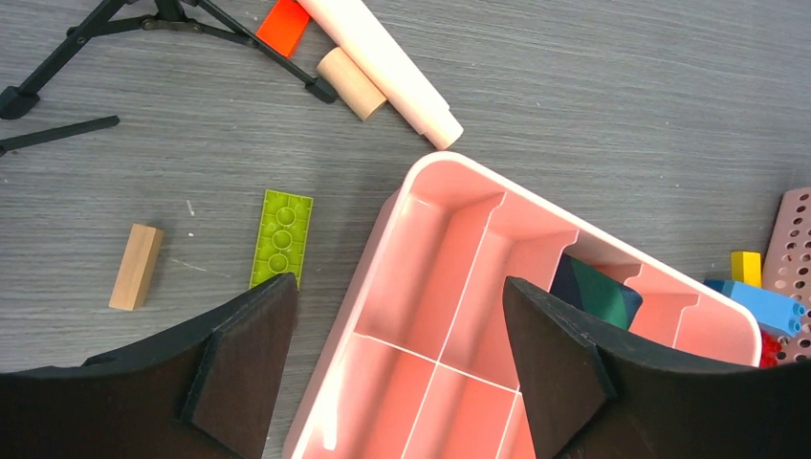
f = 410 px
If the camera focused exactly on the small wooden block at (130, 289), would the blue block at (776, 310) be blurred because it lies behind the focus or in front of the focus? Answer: Behind the focus.
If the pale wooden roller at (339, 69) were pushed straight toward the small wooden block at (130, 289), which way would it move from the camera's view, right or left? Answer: Left.
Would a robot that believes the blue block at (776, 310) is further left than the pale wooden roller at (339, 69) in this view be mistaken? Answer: Yes.
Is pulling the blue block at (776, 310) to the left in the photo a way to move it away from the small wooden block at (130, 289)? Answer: No.
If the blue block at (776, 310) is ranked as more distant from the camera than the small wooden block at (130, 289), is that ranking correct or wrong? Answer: Correct.
